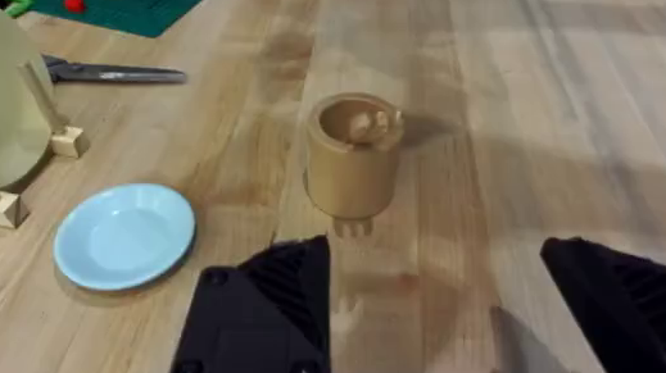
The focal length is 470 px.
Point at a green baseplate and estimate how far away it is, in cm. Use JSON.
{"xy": [139, 14], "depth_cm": 46.2}
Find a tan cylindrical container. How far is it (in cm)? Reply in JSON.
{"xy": [353, 124], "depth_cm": 30.1}
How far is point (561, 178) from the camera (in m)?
0.332
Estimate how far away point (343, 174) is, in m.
0.274
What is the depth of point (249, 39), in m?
0.445
